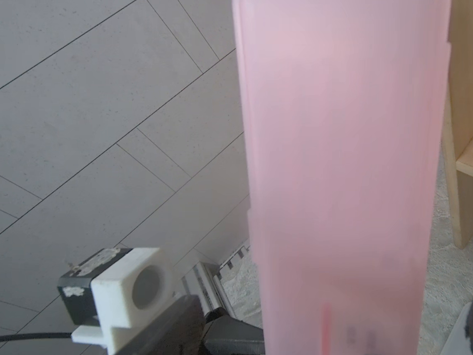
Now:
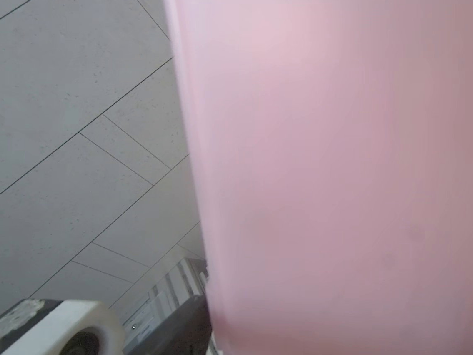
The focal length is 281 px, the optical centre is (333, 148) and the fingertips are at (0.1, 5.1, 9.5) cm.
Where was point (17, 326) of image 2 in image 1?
[104, 262]
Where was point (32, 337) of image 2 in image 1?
[116, 267]
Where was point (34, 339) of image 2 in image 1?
[119, 268]
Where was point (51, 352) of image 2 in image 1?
[132, 274]
